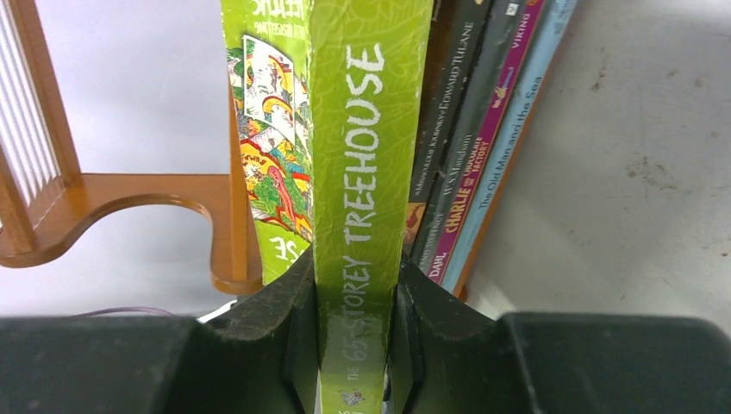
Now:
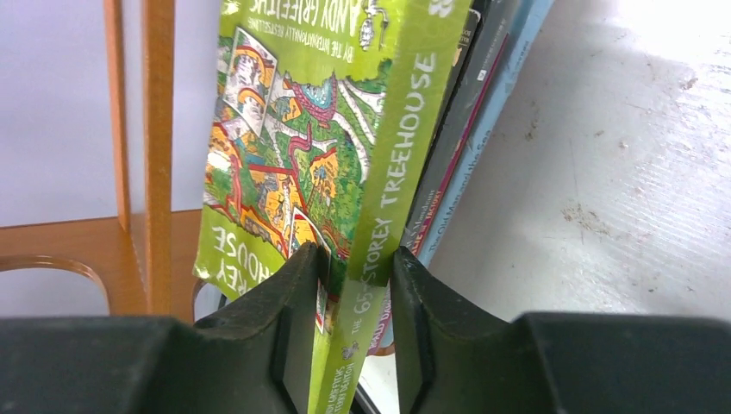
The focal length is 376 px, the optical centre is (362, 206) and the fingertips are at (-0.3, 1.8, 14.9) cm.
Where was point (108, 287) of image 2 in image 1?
[214, 223]
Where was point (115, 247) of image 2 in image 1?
[225, 195]
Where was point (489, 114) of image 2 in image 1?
[540, 57]
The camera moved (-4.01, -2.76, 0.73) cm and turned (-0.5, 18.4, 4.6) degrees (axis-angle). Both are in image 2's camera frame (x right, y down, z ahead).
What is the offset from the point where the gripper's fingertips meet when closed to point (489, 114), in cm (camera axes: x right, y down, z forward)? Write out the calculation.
Same point in image 1: (540, 57)
Lens distortion: small
Corrected for the turn = (540, 57) rotated by (0.5, -18.4, -4.6) degrees = (397, 58)
Disparity in x = 397 - 489 = -92 px
Pixels from centre = 397 - 362 = 35 px
Depth = (focal length · move right - pixels from centre · move ahead) / disparity = (376 · (-4.01) - 35 · 0.73) / (-92) = (-1507.76 - 25.55) / (-92) = -1533.31 / (-92) = 16.7 cm
Right of the camera = (x - centre x) · depth / focal length = (489 - 362) · 16.7 / 376 = 5.6 cm
Down from the camera = (y - centre y) · depth / focal length = (114 - 206) · 16.7 / 376 = -4.1 cm
From the fingertips = (right, down, depth) - fingertips = (5.6, -4.1, 16.7) - (-0.3, 1.8, 14.9) = (5.9, -5.9, 1.8) cm
Is that point where the fingertips would close? no
